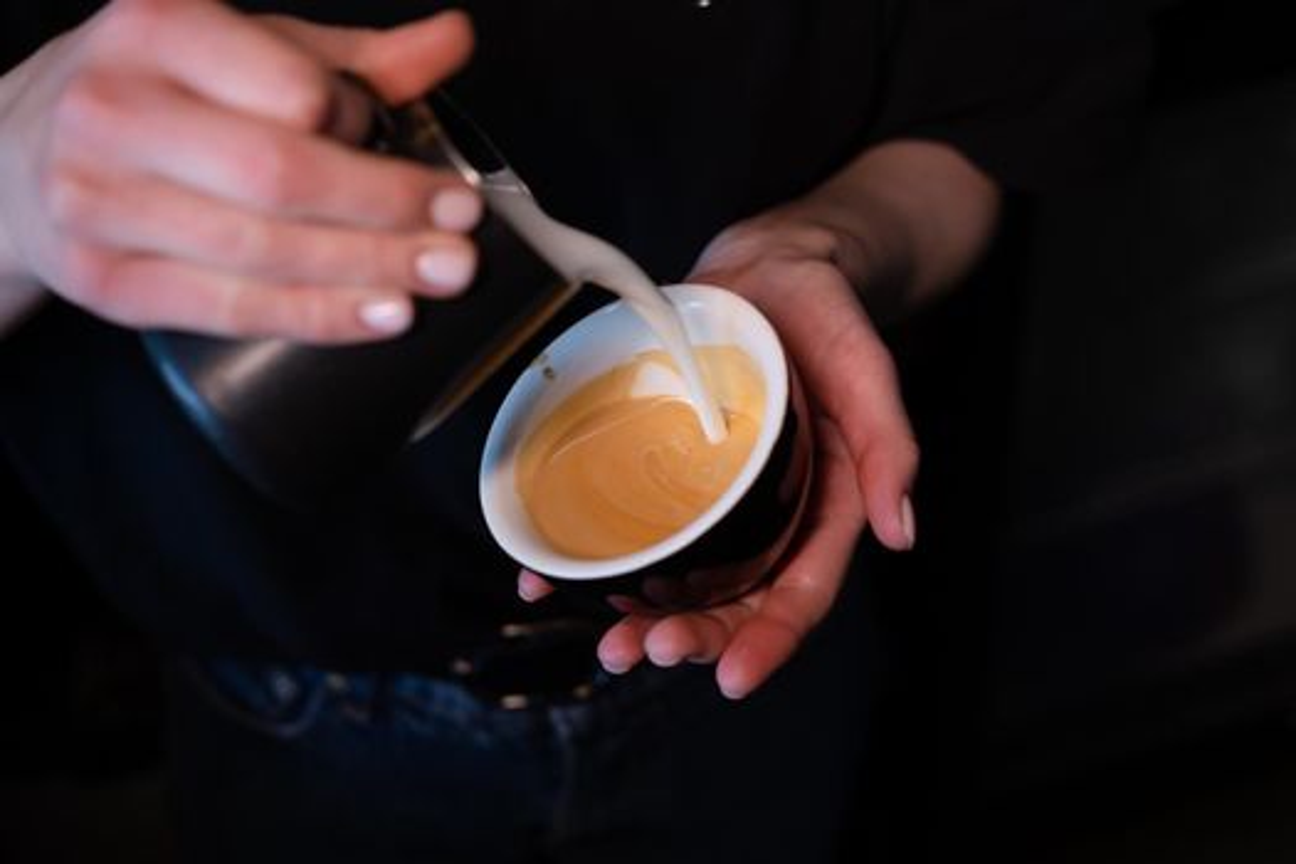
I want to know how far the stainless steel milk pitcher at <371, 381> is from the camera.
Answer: 20.3 inches.
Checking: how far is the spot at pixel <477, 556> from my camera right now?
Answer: 28.1 inches.
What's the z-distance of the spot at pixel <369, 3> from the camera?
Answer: 25.9 inches.
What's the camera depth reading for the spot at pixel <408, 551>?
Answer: 28.1 inches.
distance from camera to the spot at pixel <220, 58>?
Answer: 18.9 inches.
